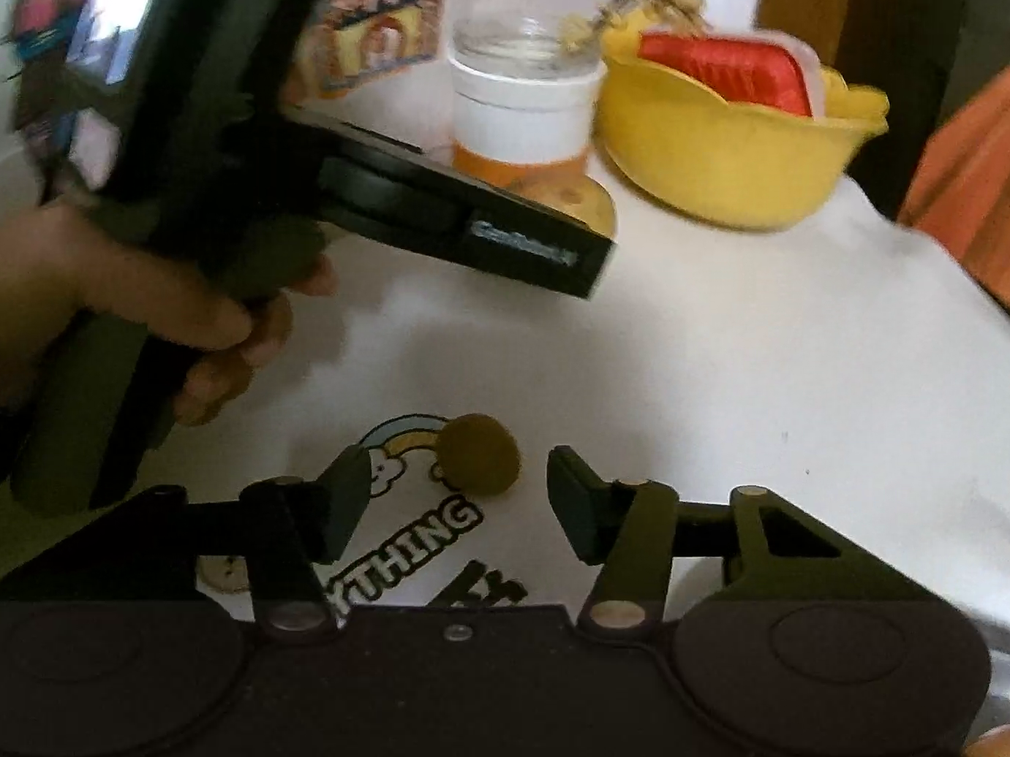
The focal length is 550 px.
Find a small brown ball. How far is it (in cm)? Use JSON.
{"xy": [478, 454], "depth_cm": 17.8}
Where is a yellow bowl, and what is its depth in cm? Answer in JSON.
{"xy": [730, 164], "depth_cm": 26.0}
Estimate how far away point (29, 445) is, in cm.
12.3
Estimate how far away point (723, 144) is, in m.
0.249
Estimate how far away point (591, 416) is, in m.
0.213
